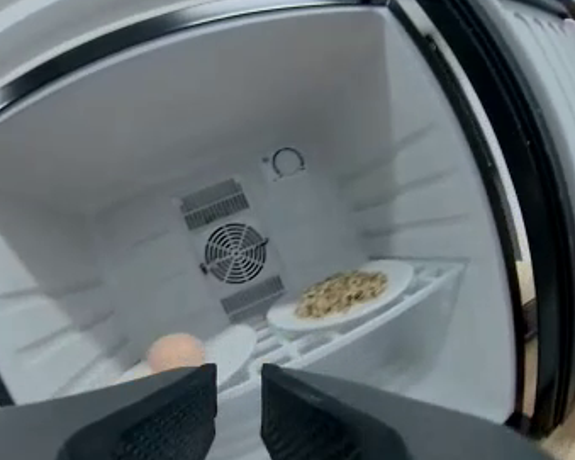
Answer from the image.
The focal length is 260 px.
(1) How far into the scene is the surface at (58, 97), counting from the camera?
1) 0.05 metres
2) 0.11 metres
Solution: 2)
(2) The surface at (324, 209) to the surface at (58, 97), how far?
1) 0.69 metres
2) 0.33 metres
3) 0.48 metres
4) 1.00 metres
Solution: 2)
(3) I want to know how far the surface at (270, 4) is from the surface at (311, 306).
1) 0.25 metres
2) 0.14 metres
Solution: 1)
(4) Give the depth of the surface at (324, 209) relative to the camera.
1) 0.37 metres
2) 0.19 metres
Solution: 1)
(5) What's the z-distance of the surface at (184, 128) from the camera?
1) 0.23 metres
2) 0.05 metres
3) 0.08 metres
4) 0.14 metres
Solution: 1)
(6) how far past the surface at (402, 90) is the surface at (280, 235), depth-wise
1) 0.21 metres
2) 0.29 metres
3) 0.15 metres
Solution: 3)
(7) Hey, which is nearer the camera, the surface at (270, 4) or the surface at (311, 306)?
1) the surface at (311, 306)
2) the surface at (270, 4)
Solution: 2)
(8) How far would I have to move to get from the surface at (280, 235) to the surface at (184, 128) in a straight line?
1) 0.35 metres
2) 0.19 metres
Solution: 2)
